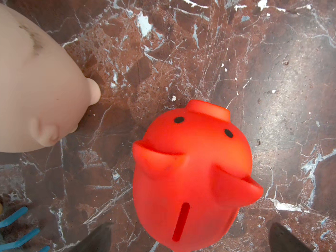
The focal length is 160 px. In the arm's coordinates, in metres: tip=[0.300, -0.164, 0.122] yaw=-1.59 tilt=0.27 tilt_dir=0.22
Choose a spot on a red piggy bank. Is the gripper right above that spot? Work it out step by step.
Red piggy bank: pixel (191, 177)
Where the gripper would land: (195, 164)
Error right in the picture ≈ 0.000 m
Error up in the picture ≈ 0.027 m (measured parallel to the ground, though from here the point appears below the landing spot)
Picture right, in the arm's axes = (cos(yaw), sin(yaw)) = (cos(-1.59), sin(-1.59)) = (-0.019, -1.000)
Picture up, in the arm's axes = (-sin(yaw), cos(yaw)) = (1.000, -0.019)
Move = error right × picture right + error up × picture up = 0.000 × (-0.019, -1.000) + 0.027 × (1.000, -0.019) = (0.027, -0.001) m
New position = tip + move = (0.300, -0.164) + (0.027, -0.001) = (0.327, -0.165) m
Length of the move = √(0.027² + (-0.001)²) = 0.027 m
Lined up (within 0.02 m)? 0.027 ≥ 0.02, so no
